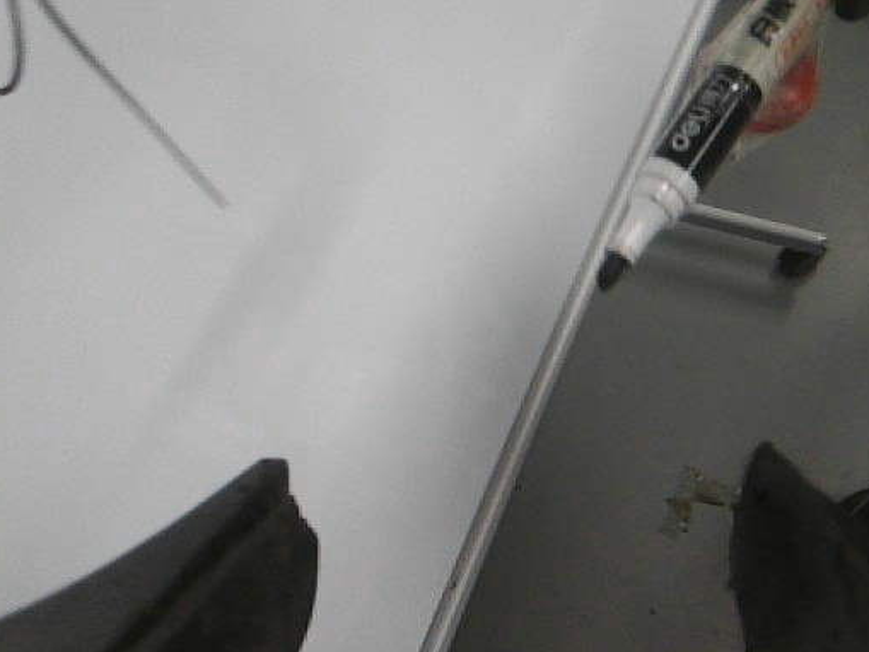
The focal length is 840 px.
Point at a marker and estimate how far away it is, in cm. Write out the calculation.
Pixel: (758, 45)
Opposite edges: (685, 102), (737, 141)
Size in the image = √((737 − 685)² + (141 − 102)²) = 65 px
True size ≈ 1.4 cm
Distance = focal length × true size / size in the image = 840 × 1.4 / 65 = 18.1 cm
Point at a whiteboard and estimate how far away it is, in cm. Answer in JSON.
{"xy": [414, 128], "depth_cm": 41.5}
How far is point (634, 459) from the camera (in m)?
1.182
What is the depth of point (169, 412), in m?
0.331
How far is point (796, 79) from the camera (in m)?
0.201
